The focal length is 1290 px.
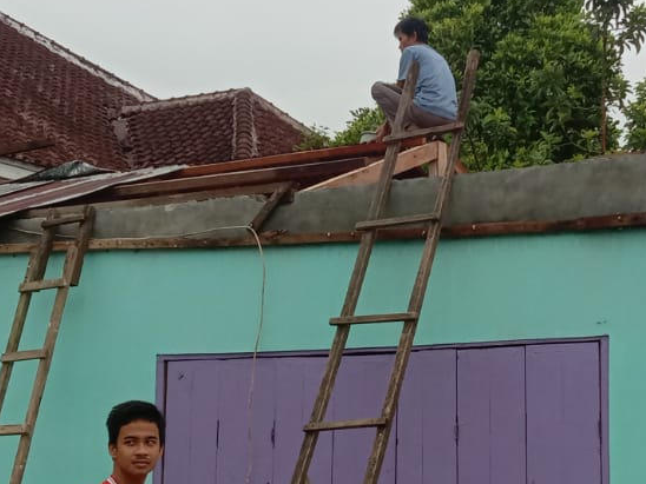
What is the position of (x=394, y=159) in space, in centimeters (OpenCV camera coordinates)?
(39, -44, 691)

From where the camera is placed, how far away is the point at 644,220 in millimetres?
6357

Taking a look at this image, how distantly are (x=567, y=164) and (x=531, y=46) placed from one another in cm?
1045

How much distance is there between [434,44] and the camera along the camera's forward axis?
58.0 ft

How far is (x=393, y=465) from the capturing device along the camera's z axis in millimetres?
6839

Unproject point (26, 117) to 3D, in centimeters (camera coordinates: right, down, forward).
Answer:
(-428, -180, 1924)

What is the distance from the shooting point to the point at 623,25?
53.8 feet

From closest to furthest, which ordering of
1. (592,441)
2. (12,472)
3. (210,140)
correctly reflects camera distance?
1. (592,441)
2. (12,472)
3. (210,140)

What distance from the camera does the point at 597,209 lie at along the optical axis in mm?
6521

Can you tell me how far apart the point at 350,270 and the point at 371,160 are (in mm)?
999

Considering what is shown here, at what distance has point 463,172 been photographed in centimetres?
694

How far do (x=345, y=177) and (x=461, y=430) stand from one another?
1.81 metres

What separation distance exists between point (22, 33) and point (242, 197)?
50.7 feet

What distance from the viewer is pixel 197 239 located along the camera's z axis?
7584 mm

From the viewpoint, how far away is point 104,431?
25.2 feet

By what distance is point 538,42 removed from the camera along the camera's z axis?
16.7m

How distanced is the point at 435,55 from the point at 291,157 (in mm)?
1141

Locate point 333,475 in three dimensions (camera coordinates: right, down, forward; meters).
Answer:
(0.06, 1.28, 7.03)

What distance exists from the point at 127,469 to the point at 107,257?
3663 millimetres

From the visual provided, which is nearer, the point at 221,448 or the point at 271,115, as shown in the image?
the point at 221,448

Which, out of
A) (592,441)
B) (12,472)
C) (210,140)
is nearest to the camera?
(592,441)
